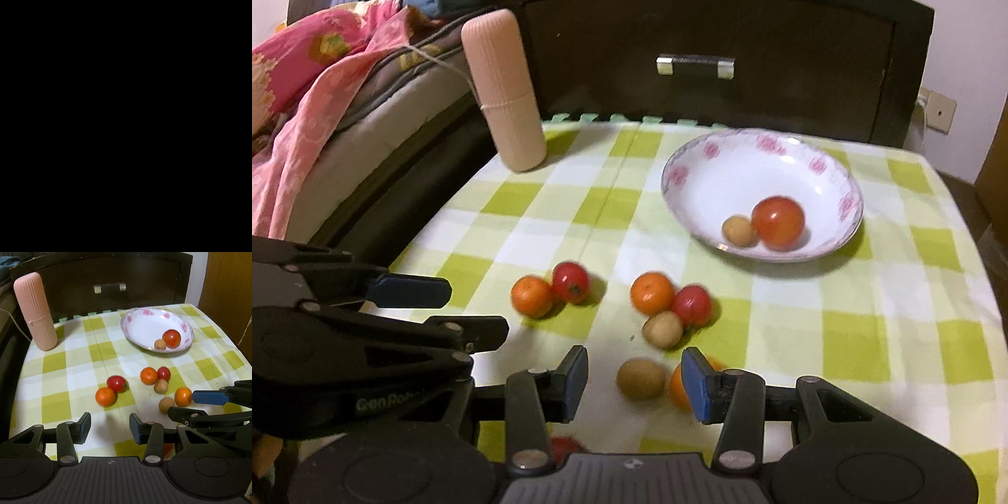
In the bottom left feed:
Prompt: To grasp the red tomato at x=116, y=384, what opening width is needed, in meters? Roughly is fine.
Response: 0.04 m, roughly.

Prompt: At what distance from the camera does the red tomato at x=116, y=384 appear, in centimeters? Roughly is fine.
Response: Roughly 24 cm from the viewpoint.

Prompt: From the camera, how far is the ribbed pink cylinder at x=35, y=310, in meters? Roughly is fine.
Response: Around 0.23 m.

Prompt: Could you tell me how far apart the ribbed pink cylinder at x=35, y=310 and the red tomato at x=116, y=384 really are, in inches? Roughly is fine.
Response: That's roughly 8 in.

